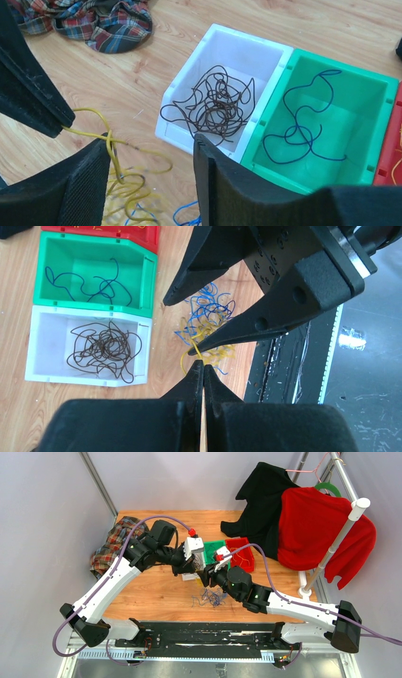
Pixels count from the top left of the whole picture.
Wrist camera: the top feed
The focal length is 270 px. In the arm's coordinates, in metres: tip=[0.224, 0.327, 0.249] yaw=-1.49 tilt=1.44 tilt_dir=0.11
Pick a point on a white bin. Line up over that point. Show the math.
White bin: pixel (196, 69)
Going straight down, the gripper lands at: (187, 220)
Offset right in the image ≈ 0.026 m
Offset up in the image ≈ 0.192 m
Image right, in the arm's axes = (cos(yaw), sin(yaw)) = (cos(-1.49), sin(-1.49)) = (0.081, -0.997)
Image up, in the arm's axes = (-sin(yaw), cos(yaw)) = (0.997, 0.081)
Move = offset right × image right + offset up × image up = 0.026 × (0.081, -0.997) + 0.192 × (0.997, 0.081) = (0.194, -0.010) m
Target = tip + move = (0.224, 0.327) + (0.194, -0.010) = (0.418, 0.317) m
Length of the move = √(0.194² + (-0.010)²) = 0.194 m
Lined up already (within 0.02 m)? 0.194 ≥ 0.02, so no
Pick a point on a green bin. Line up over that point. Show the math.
Green bin: pixel (379, 90)
Going straight down, the gripper lands at: (187, 220)
Offset right in the image ≈ 0.243 m
Offset up in the image ≈ 0.128 m
Image right, in the arm's axes = (cos(yaw), sin(yaw)) = (cos(-1.49), sin(-1.49)) = (0.081, -0.997)
Image up, in the arm's axes = (-sin(yaw), cos(yaw)) = (0.997, 0.081)
Move = offset right × image right + offset up × image up = 0.243 × (0.081, -0.997) + 0.128 × (0.997, 0.081) = (0.147, -0.232) m
Target = tip + move = (0.224, 0.327) + (0.147, -0.232) = (0.371, 0.095) m
Length of the move = √(0.147² + (-0.232)²) = 0.275 m
Lined up already (within 0.02 m)? 0.275 ≥ 0.02, so no
